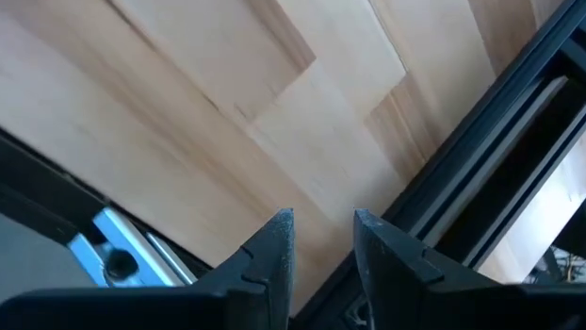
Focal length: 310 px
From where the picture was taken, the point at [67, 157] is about 0.101 meters away.
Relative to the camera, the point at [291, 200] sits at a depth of 0.142 meters.
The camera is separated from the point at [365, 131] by 0.149 meters.
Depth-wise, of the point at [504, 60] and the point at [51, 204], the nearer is the point at [51, 204].
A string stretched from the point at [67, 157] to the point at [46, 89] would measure 0.022 meters.
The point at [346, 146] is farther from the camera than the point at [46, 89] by 0.053 meters.
